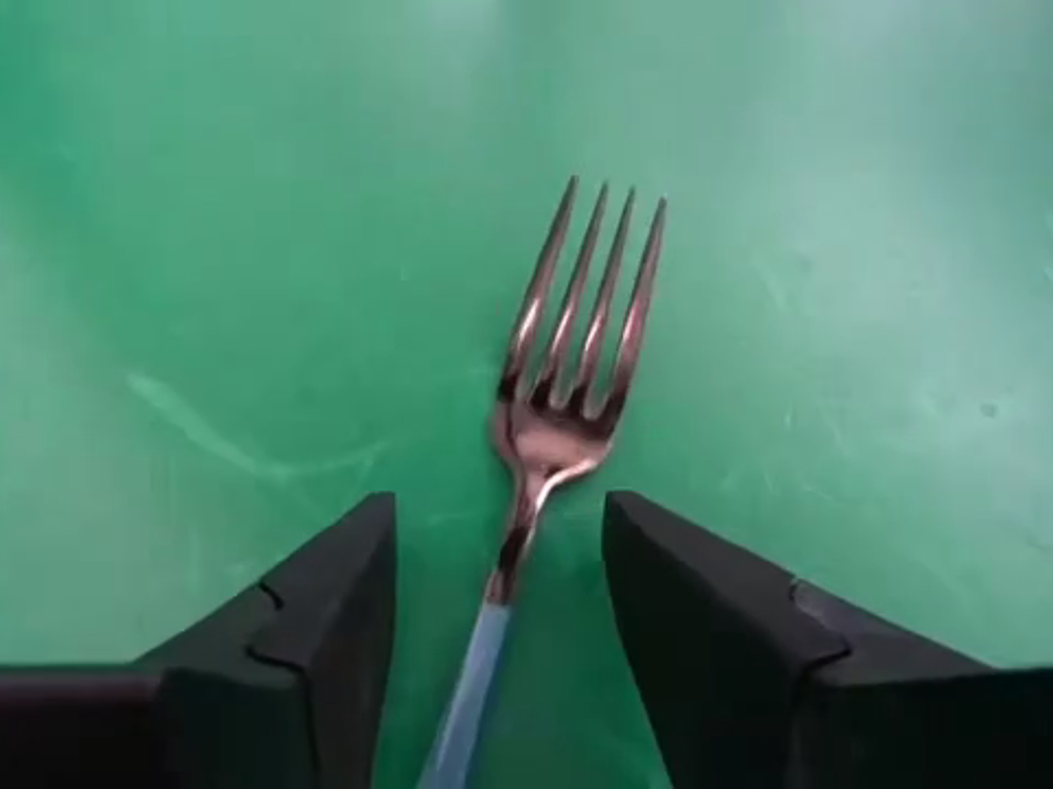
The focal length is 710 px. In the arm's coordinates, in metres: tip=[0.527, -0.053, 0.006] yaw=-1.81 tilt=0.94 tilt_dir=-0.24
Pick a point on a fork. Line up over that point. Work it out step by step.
Fork: at (553, 424)
Where the gripper would land: (502, 525)
Gap right in the image ≈ 0.009 m
Gap up in the image ≈ 0.018 m
Image right, in the arm's axes = (cos(yaw), sin(yaw)) = (cos(-1.81), sin(-1.81)) = (-0.237, -0.972)
Image up, in the arm's axes = (-sin(yaw), cos(yaw)) = (0.972, -0.237)
Move = gap right * image right + gap up * image up = 0.009 * (-0.237, -0.972) + 0.018 * (0.972, -0.237) = (0.015, -0.013) m
Goal = tip + move = (0.527, -0.053) + (0.015, -0.013) = (0.542, -0.066) m
Length of the move = sqrt(0.015^2 + (-0.013)^2) = 0.01985 m
Lined up already (within 0.02 m)? 0.01985 < 0.02, so yes
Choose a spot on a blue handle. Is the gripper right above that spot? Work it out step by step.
Blue handle: at (453, 755)
Where the gripper would land: (502, 525)
Gap right in the image ≈ -0.009 m
Gap up in the image ≈ -0.032 m
Image right, in the arm's axes = (cos(yaw), sin(yaw)) = (cos(-1.81), sin(-1.81)) = (-0.237, -0.972)
Image up, in the arm's axes = (-sin(yaw), cos(yaw)) = (0.972, -0.237)
Move = gap right * image right + gap up * image up = -0.009 * (-0.237, -0.972) + (-0.032) * (0.972, -0.237) = (-0.029, 0.016) m
Goal = tip + move = (0.527, -0.053) + (-0.029, 0.016) = (0.498, -0.037) m
Length of the move = sqrt((-0.029)^2 + 0.016^2) = 0.033 m
Lined up (within 0.02 m)? 0.033 >= 0.02, so no
